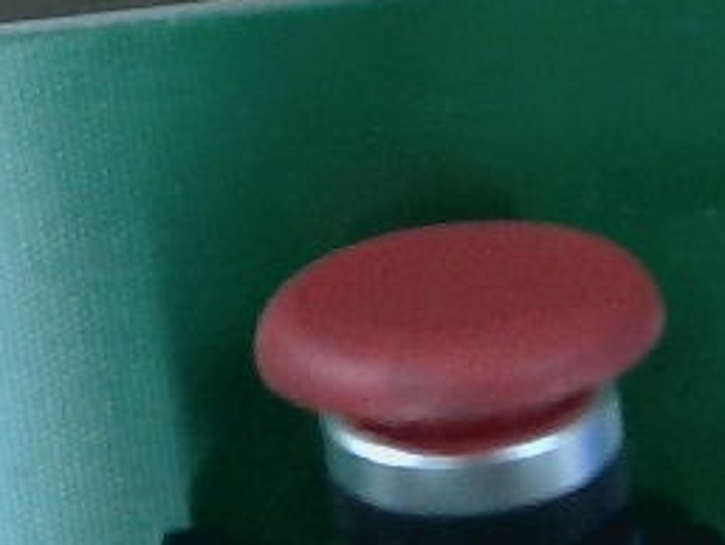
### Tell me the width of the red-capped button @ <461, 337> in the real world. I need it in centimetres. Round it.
4 centimetres

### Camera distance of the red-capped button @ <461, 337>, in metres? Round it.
0.12 metres

